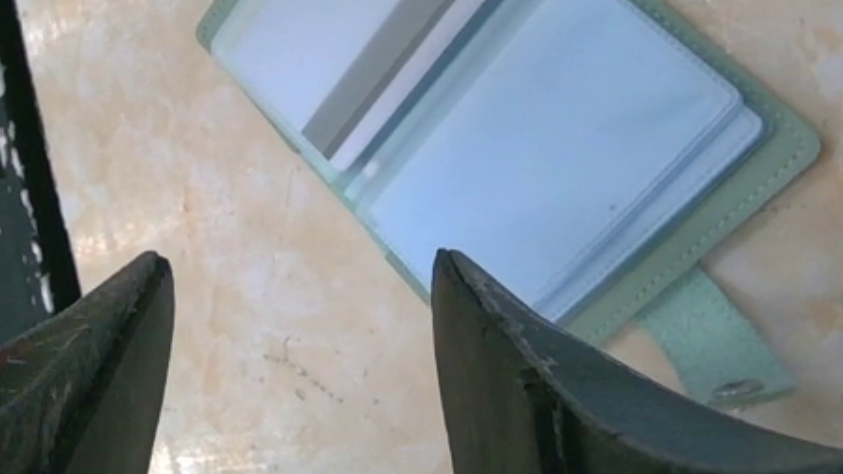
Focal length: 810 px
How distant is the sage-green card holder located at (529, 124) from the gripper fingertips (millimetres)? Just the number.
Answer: 92
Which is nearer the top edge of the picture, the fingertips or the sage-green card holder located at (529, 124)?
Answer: the sage-green card holder located at (529, 124)
